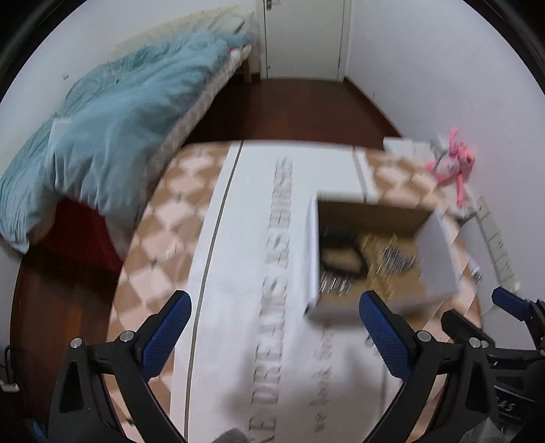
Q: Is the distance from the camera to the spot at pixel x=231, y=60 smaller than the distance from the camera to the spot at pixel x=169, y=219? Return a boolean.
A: false
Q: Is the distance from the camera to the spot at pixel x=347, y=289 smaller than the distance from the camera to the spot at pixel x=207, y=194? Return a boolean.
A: true
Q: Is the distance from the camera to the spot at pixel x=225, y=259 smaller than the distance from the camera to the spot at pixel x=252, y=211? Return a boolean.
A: true
